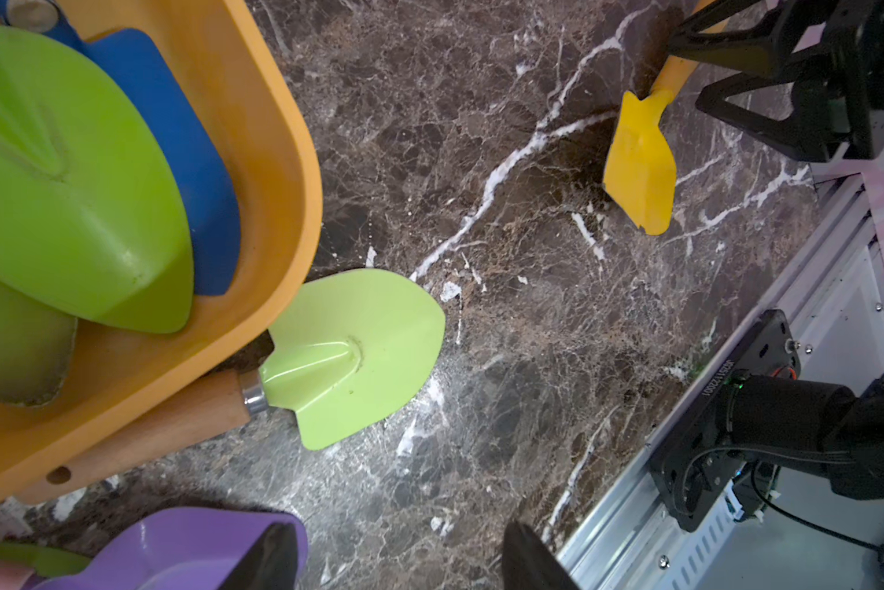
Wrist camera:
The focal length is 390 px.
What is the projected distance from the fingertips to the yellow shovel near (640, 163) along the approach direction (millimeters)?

216 mm or so.

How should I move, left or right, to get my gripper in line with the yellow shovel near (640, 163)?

Looks like right.

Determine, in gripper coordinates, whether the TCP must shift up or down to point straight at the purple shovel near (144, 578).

Go down.

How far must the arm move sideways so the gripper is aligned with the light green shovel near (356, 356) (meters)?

Close to 0.020 m left.

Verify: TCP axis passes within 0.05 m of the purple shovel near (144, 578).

no

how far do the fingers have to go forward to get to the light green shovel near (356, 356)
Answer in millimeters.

About 97 mm along the axis.

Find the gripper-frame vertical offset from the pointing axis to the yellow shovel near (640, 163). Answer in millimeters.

Shift 60 mm up.

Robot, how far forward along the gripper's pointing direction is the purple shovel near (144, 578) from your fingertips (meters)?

Looks like 0.027 m.

